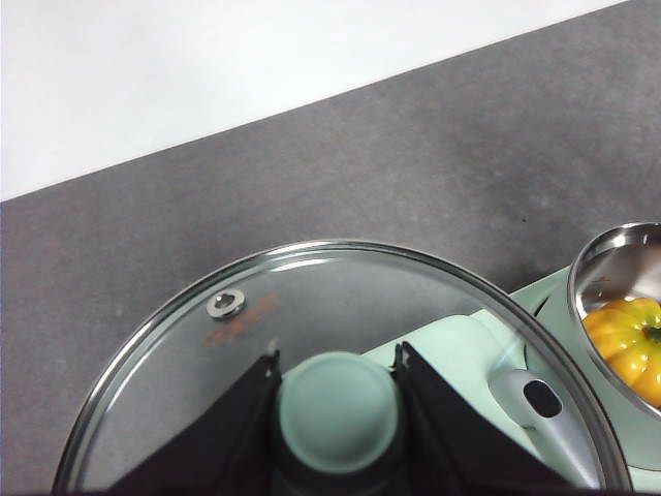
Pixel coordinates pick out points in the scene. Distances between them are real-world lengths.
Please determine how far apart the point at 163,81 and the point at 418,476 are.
51.8 cm
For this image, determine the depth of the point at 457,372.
15.1 cm
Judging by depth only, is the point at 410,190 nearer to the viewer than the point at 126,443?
no
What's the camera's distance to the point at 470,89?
65.5 cm
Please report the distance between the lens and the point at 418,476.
9.5 cm
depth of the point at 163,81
51.2 cm
